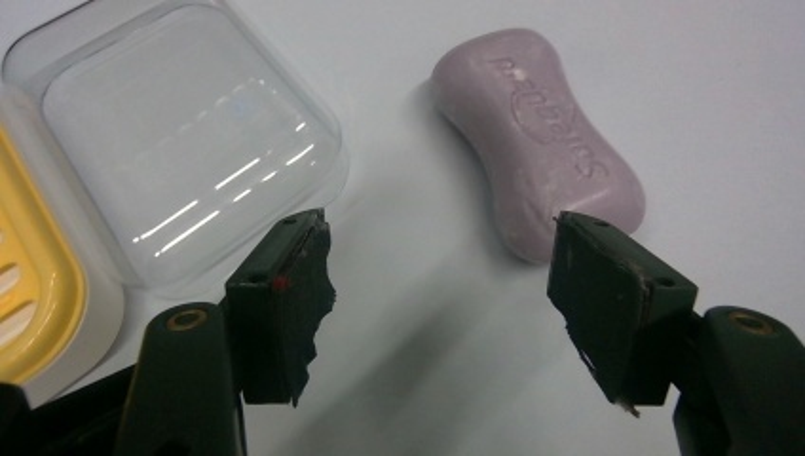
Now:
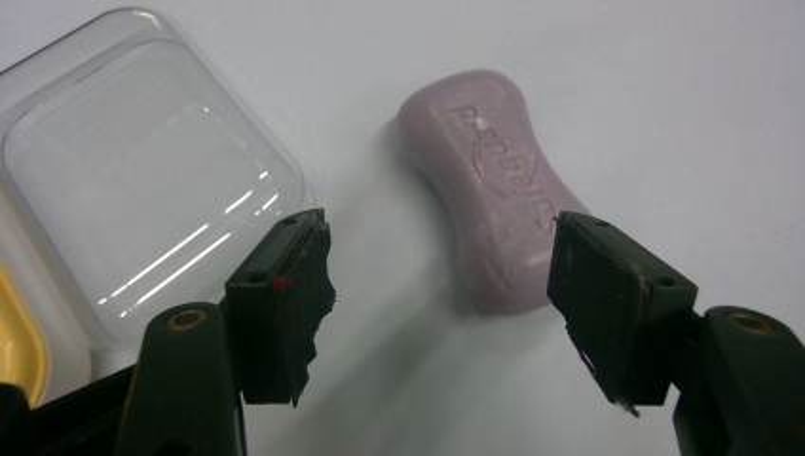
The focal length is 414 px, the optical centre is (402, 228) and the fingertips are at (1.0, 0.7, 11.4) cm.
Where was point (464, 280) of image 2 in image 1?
[500, 228]
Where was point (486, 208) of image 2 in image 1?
[525, 153]
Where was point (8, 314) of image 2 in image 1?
[52, 248]
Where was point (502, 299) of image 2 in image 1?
[541, 243]
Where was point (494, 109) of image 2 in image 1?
[532, 61]
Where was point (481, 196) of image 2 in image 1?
[519, 142]
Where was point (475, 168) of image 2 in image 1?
[514, 115]
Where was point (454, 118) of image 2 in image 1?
[492, 70]
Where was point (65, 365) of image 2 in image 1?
[101, 299]
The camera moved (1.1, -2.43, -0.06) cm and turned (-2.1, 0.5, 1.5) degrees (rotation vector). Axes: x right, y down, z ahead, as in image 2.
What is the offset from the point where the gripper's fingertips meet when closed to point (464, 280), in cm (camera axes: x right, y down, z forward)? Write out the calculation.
Same point in image 1: (500, 228)
Lens distortion: small
Corrected for the turn = (500, 228) rotated by (2.1, -0.5, -1.5) degrees = (496, 210)
Disparity in y = 210 - 280 = -70 px
Pixels from centre = 210 - 228 = -18 px
Depth = (focal length * move down - pixels from centre * move ahead) / disparity = (414 * (-2.43) - (-18) * (-0.06)) / (-70) = (-1006.02 - 1.08) / (-70) = -1007.1 / (-70) = 14.4 cm
Right of the camera = (x - centre x) * depth / focal length = (464 - 402) * 14.4 / 414 = 2.2 cm
Down from the camera = (y - centre y) * depth / focal length = (280 - 228) * 14.4 / 414 = 1.8 cm
Offset = (right, down, depth) - fingertips = (2.2, 1.8, 14.4) - (1.0, 0.7, 11.4) = (1.2, 1.1, 3.0) cm
Between the fingers? no
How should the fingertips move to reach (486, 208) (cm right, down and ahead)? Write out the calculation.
Same point in image 1: (525, 153)
Lens distortion: small
Corrected for the turn = (525, 153) rotated by (2.1, -0.5, -1.5) degrees = (520, 134)
Disparity in y = 134 - 208 = -74 px
Pixels from centre = 134 - 228 = -94 px
Depth = (focal length * move down - pixels from centre * move ahead) / disparity = (414 * (-2.43) - (-94) * (-0.06)) / (-74) = (-1006.02 - 5.64) / (-74) = -1011.66 / (-74) = 13.7 cm
Right of the camera = (x - centre x) * depth / focal length = (486 - 402) * 13.7 / 414 = 2.8 cm
Down from the camera = (y - centre y) * depth / focal length = (208 - 228) * 13.7 / 414 = -0.7 cm
Offset = (right, down, depth) - fingertips = (2.8, -0.7, 13.7) - (1.0, 0.7, 11.4) = (1.8, -1.4, 2.3) cm
Between the fingers? no
